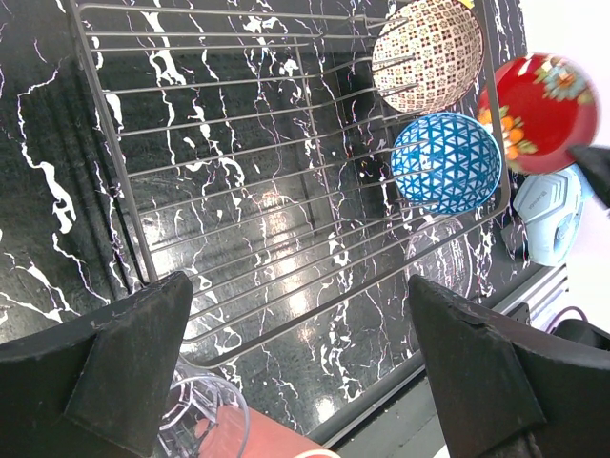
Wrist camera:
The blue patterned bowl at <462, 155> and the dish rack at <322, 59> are 186 mm apart.
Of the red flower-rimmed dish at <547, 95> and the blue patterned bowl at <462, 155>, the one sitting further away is the red flower-rimmed dish.
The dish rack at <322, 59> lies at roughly 414 mm from the camera.
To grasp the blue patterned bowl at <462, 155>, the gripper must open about 117 mm.
